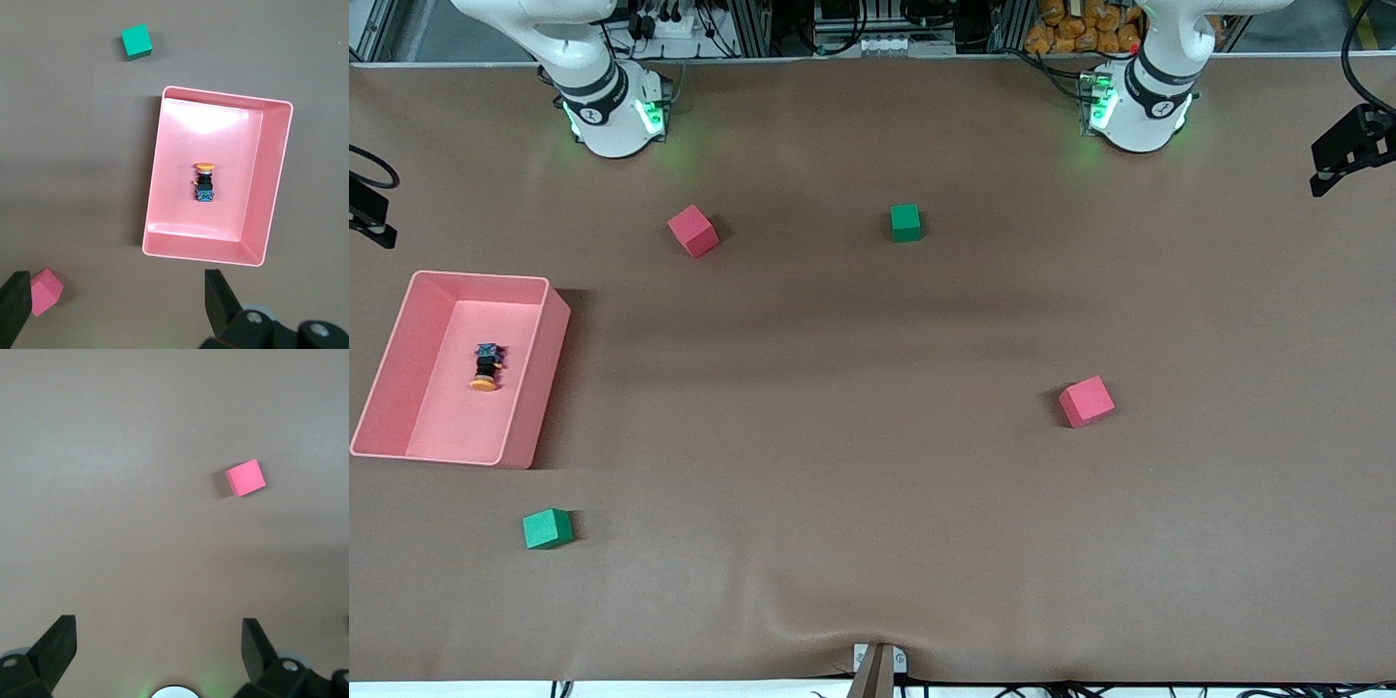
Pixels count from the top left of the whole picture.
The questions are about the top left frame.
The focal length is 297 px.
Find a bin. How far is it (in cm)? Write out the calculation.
Location: (200, 250)
Edge pixels: (152, 169), (278, 186)
Span in pixels = sqrt((278 - 152)**2 + (186 - 169)**2) = 127 px
True span ~ 25.3 cm
Distance = focal length * true span / span in pixels = 297 * 25.3 / 127 = 59.2 cm
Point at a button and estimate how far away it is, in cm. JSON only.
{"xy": [204, 182], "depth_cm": 62.3}
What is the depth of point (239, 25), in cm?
60.5
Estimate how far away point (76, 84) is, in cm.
61.8
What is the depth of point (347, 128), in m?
0.638
